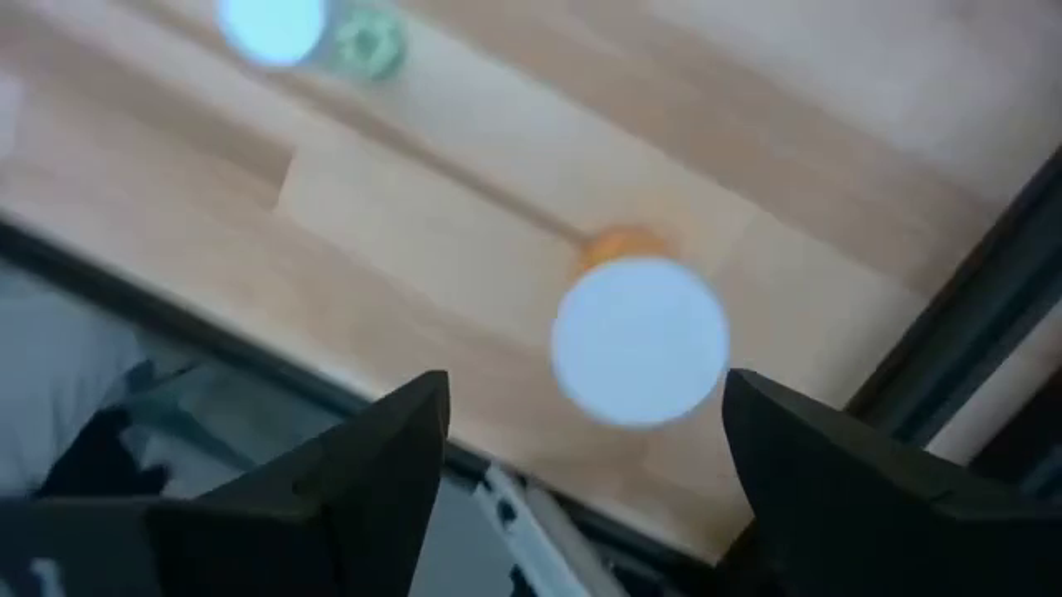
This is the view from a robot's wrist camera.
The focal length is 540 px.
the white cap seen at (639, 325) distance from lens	13.5 cm
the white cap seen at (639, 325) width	4.4 cm
